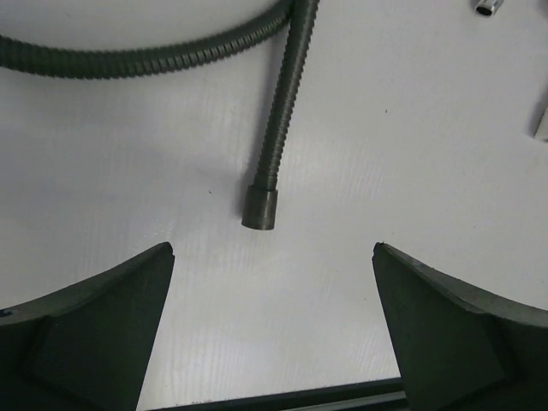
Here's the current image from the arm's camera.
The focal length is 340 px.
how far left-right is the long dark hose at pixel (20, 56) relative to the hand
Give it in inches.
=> left 4.8 in
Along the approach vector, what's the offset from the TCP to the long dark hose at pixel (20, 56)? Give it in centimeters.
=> 7.7 cm
